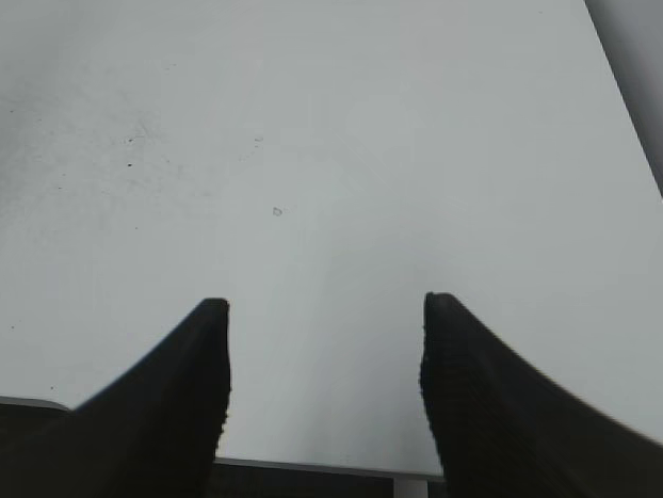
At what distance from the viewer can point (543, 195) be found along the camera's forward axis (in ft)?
1.446

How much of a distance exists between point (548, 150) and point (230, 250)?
0.296 m

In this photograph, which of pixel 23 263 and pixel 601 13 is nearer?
pixel 23 263

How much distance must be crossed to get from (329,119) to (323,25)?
14.8cm

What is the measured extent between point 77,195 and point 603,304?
0.411 meters

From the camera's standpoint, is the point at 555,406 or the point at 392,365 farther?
the point at 392,365

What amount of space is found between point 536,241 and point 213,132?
0.951 ft

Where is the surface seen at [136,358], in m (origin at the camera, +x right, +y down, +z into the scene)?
(-0.128, 0.072, 0.350)

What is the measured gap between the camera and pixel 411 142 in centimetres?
47.0

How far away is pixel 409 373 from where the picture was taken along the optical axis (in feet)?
1.153

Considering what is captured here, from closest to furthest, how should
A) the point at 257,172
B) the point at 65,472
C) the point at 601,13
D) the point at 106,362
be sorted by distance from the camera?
the point at 65,472, the point at 106,362, the point at 257,172, the point at 601,13

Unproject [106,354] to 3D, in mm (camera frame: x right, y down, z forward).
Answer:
(-148, 69, 350)

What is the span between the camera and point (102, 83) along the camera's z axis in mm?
496

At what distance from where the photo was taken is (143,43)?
0.533 m

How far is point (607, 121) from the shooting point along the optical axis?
1.625 feet

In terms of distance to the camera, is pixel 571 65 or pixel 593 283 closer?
pixel 593 283

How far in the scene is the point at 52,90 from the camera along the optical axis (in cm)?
48.7

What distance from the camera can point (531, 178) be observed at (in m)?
0.451

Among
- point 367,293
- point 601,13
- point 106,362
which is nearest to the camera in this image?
point 106,362

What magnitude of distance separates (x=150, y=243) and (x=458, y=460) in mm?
344

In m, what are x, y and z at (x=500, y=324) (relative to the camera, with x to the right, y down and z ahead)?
(0.119, 0.053, 0.373)

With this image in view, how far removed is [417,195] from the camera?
1.430 feet

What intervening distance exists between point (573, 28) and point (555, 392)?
613 mm
